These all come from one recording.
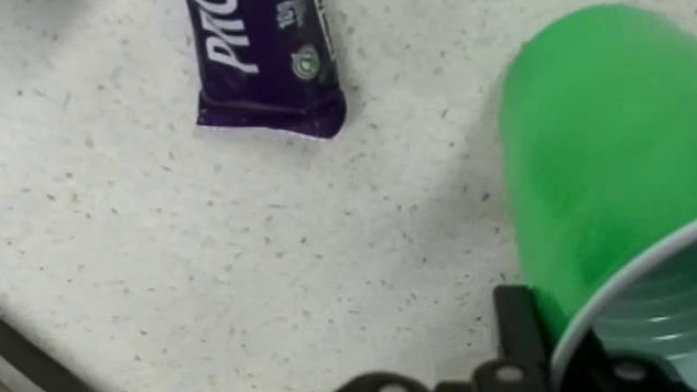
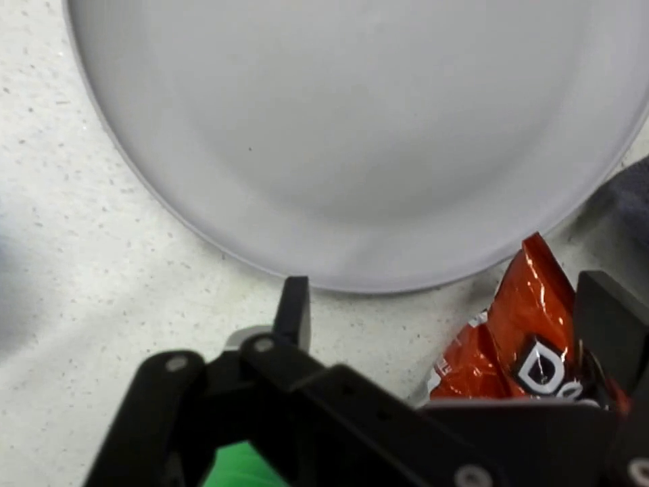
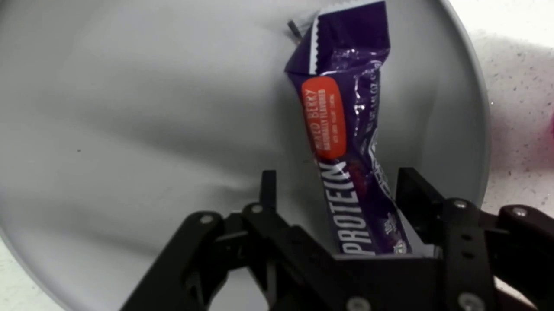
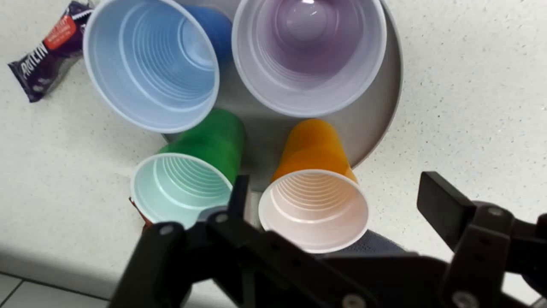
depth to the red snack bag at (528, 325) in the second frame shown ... 21 centimetres
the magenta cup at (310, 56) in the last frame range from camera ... 31 centimetres
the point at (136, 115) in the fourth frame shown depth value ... 23 centimetres
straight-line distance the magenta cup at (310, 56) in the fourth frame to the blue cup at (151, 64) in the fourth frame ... 15 centimetres
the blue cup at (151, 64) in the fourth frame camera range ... 26 centimetres
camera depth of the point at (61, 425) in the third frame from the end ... 32 centimetres
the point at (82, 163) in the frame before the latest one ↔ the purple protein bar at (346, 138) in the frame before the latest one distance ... 15 centimetres
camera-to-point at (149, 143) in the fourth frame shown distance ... 38 centimetres
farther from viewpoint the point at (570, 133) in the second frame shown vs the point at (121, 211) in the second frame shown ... The point at (121, 211) in the second frame shown
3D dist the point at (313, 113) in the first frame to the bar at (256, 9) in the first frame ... 3 centimetres
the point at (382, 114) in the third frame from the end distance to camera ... 24 centimetres
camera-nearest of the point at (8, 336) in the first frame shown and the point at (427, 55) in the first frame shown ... The point at (427, 55) in the first frame shown
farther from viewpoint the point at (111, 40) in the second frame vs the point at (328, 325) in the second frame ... The point at (328, 325) in the second frame
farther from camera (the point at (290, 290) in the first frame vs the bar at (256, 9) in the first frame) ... The point at (290, 290) in the first frame
